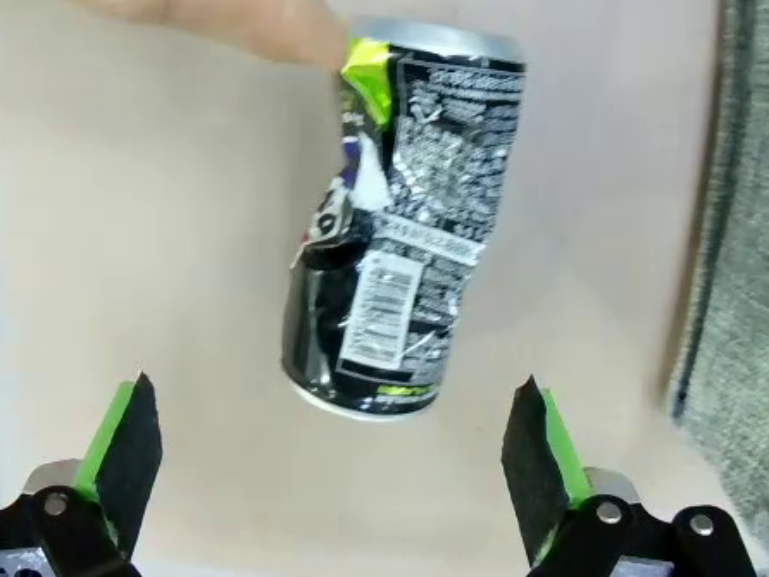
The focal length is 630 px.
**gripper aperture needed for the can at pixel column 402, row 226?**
4.7 cm

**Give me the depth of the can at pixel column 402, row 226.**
16.2 cm

